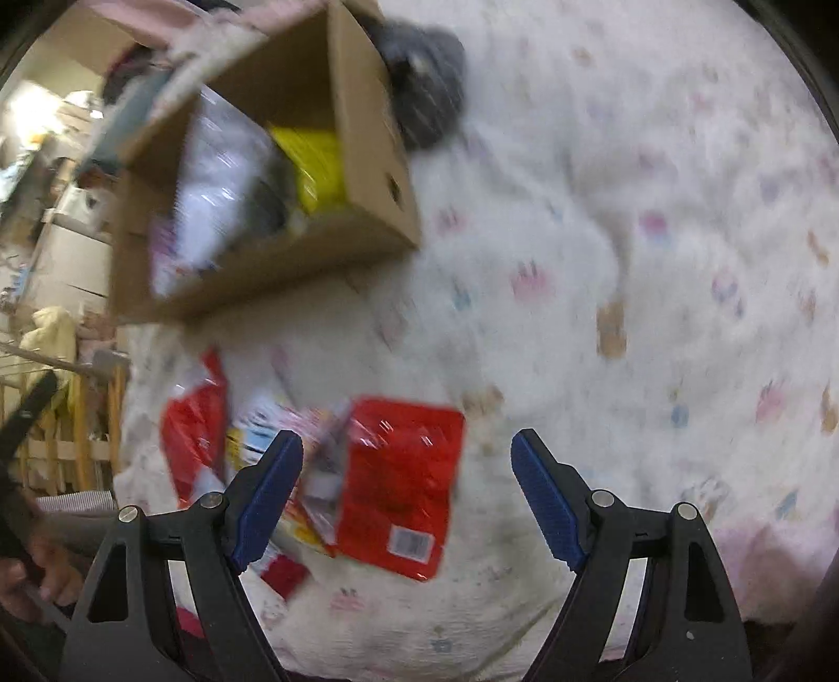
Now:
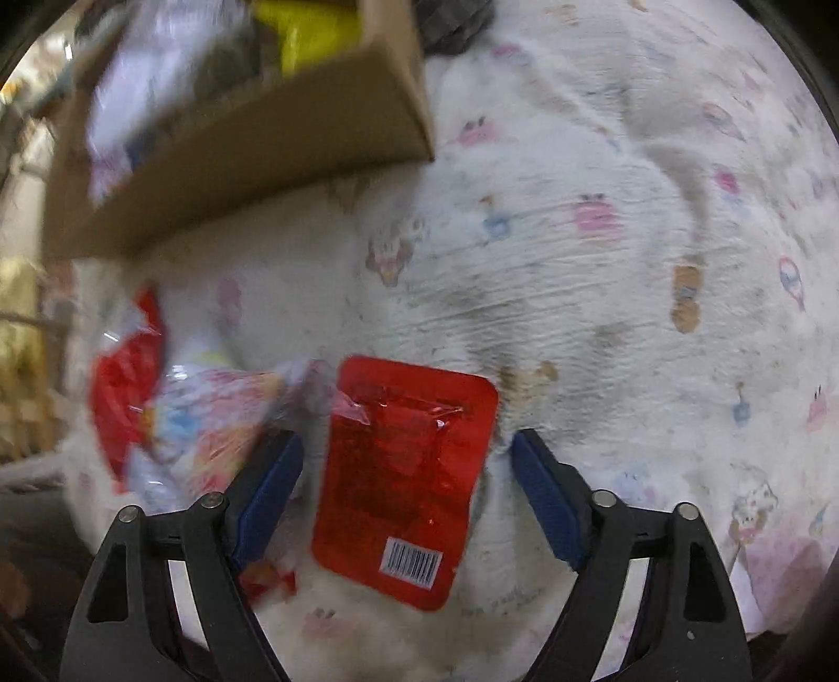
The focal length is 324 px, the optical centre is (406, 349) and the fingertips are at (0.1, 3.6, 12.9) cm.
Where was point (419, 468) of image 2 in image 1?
[413, 474]
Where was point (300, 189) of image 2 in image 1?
[323, 277]
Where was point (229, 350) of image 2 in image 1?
[280, 397]
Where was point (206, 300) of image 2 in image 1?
[260, 360]
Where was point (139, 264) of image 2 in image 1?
[200, 331]
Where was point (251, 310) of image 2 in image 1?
[296, 368]
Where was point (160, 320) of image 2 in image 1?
[223, 375]
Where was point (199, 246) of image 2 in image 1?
[249, 321]
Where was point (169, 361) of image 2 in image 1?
[230, 405]
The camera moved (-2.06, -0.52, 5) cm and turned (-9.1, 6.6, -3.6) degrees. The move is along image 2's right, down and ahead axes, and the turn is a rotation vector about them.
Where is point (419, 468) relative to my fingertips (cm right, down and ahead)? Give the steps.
Match in image 1: (413, 474)
Lens distortion: small
Without the rotation = (413, 474) rotated by (9.1, -6.6, 3.6) degrees = (370, 417)
Disparity in y = 417 - 468 = -51 px
Pixels from centre = 417 - 349 = 68 px
Depth = (focal length * move down - pixels from centre * move ahead) / disparity = (324 * (-0.52) - 68 * 5) / (-51) = (-168.48 - 340) / (-51) = -508.48 / (-51) = 10.0 cm
Right of the camera ≈ 0.4 cm
Down from the camera ≈ 3.9 cm
Offset = (right, down, depth) - fingertips = (0.4, 3.9, 10.0) - (0.1, 3.6, 12.9) = (0.3, 0.3, -2.9) cm
Is that point where the fingertips would close? maybe
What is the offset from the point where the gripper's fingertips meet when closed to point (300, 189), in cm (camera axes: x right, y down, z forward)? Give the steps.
Match in image 1: (323, 277)
Lens distortion: too large to triangulate
Depth by eye ≈ 13.5 cm
Right of the camera ≈ -5.0 cm
Down from the camera ≈ -7.6 cm
Offset = (right, down, depth) - fingertips = (-5.0, -7.6, 13.5) - (0.1, 3.6, 12.9) = (-5.1, -11.2, 0.6) cm
Is that point where the fingertips would close? no
